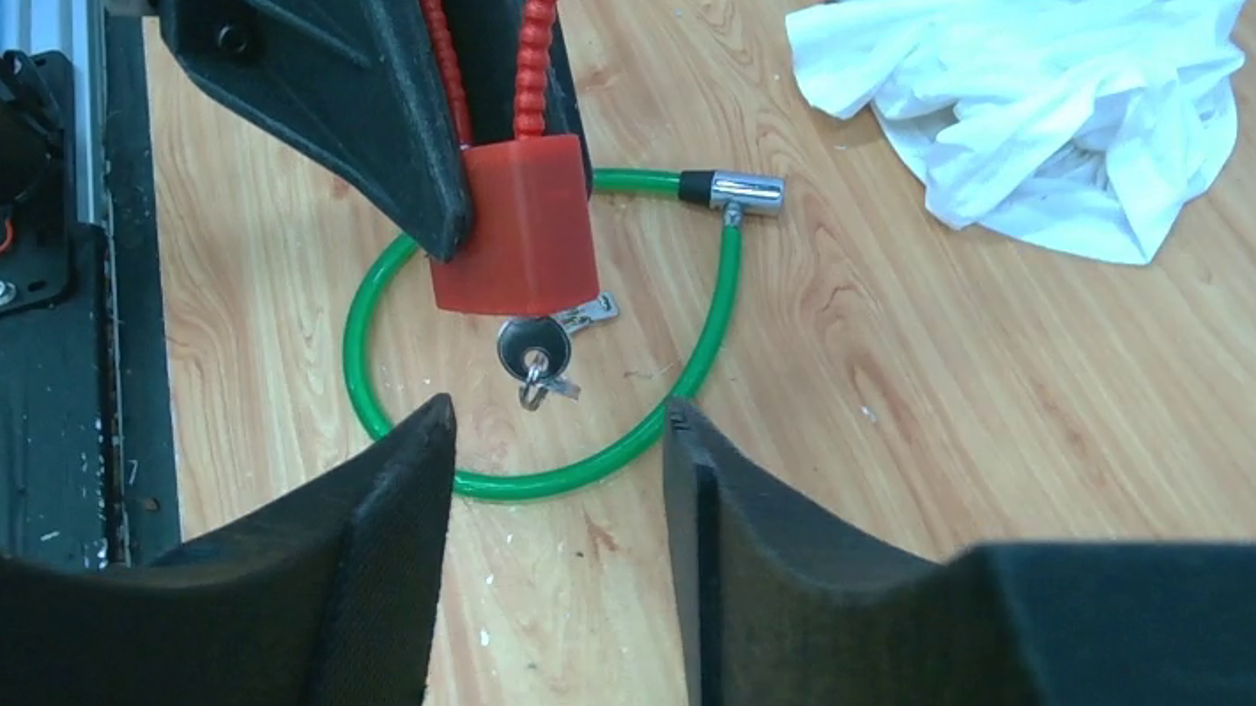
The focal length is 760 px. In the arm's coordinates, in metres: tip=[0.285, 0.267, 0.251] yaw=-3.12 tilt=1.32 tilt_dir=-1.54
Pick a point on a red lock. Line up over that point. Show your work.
Red lock: at (524, 271)
Spot straight below the gripper: (599, 577)
Gap right in the picture ≈ -0.005 m
Gap up in the picture ≈ 0.017 m
Picture right, in the arm's axes = (cos(yaw), sin(yaw)) = (cos(-3.12), sin(-3.12)) = (-1.000, -0.022)
Picture up, in the arm's axes = (-sin(yaw), cos(yaw)) = (0.022, -1.000)
Move = gap right × picture right + gap up × picture up = -0.005 × (-1.000, -0.022) + 0.017 × (0.022, -1.000) = (0.005, -0.017) m
New position = tip + move = (0.285, 0.267) + (0.005, -0.017) = (0.290, 0.250) m
Distance to move = √(0.005² + (-0.017)²) = 0.018 m
Lined up already (within 0.02 m)? 0.018 < 0.02, so yes
